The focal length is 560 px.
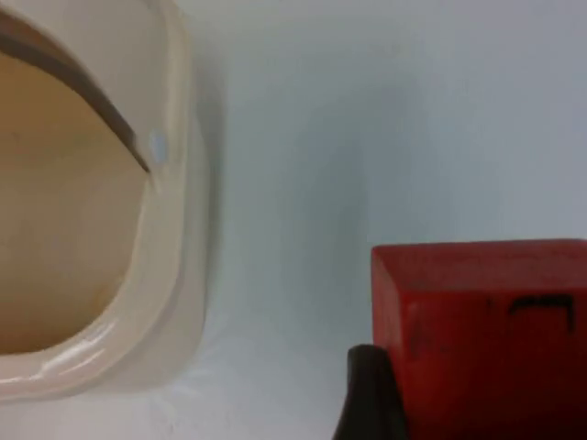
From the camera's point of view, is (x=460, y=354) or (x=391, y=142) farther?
(x=391, y=142)

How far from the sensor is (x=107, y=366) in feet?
0.859

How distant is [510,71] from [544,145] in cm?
7.4

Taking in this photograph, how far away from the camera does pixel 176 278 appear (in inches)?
10.90

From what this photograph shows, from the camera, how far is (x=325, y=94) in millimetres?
473

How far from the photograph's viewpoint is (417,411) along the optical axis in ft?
0.314

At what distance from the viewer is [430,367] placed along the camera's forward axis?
0.313ft

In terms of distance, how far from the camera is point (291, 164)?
44.9 centimetres

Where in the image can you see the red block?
(481, 335)

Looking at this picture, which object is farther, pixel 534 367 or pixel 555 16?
pixel 555 16

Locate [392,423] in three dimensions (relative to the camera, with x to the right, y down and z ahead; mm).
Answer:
(15, 28, 83)

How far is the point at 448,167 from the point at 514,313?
35.7 centimetres

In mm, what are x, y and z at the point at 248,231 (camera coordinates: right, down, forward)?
(-34, -4, 429)

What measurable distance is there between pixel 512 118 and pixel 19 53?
14.24 inches

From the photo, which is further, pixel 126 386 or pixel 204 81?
pixel 204 81

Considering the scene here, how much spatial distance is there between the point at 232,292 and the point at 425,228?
15.1 cm

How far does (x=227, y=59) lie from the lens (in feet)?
1.633

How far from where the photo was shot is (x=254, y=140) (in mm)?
461
